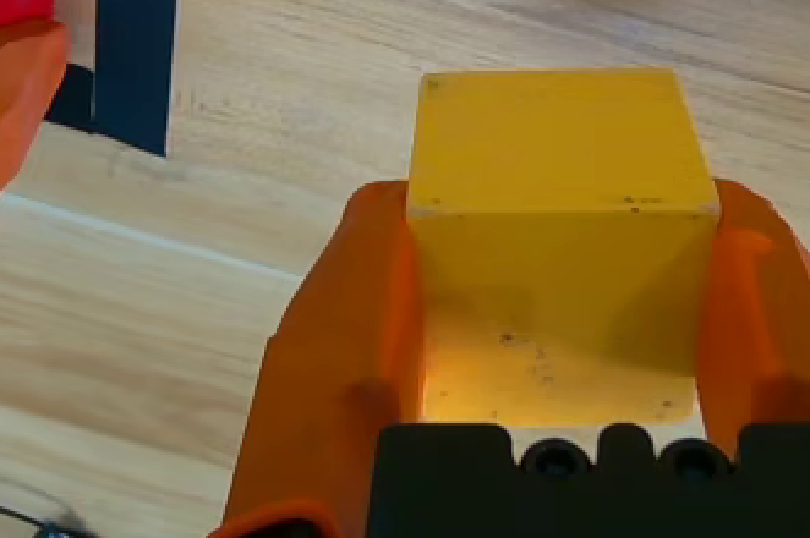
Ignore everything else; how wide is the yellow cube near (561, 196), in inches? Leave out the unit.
1.5
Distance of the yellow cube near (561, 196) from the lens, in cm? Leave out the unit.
12.8
